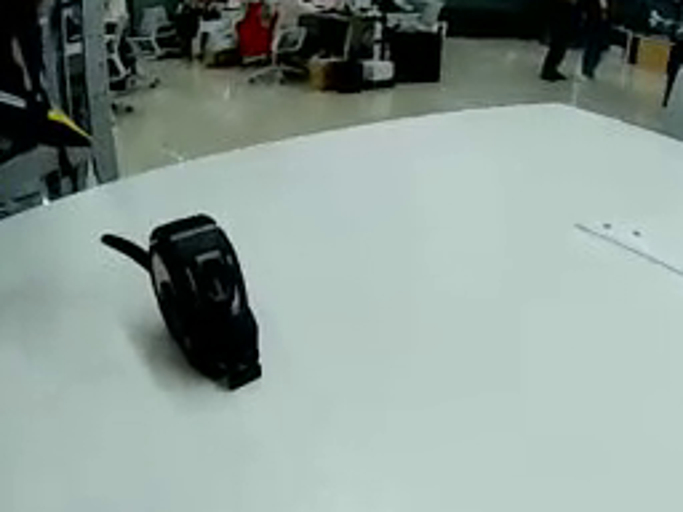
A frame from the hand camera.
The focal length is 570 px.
Check whether the point at (49, 377) lies at a greater depth than the point at (598, 126).
Answer: no
Check whether the point at (524, 473) lies at a greater depth than the point at (596, 406).
Answer: no
Check whether the point at (182, 190) lies at a greater depth than the point at (660, 62).
Answer: no
Taking depth into account, what's the distance between the point at (596, 406) and the point at (660, 62)? Use mm.
Answer: ~6380 millimeters
Give me the depth of the point at (654, 41). Use mm.
Answer: ~5181 millimeters
Roughly how far is the point at (49, 377) from the point at (524, 473) in the actual scene? Use mm.
Answer: ~311 millimeters
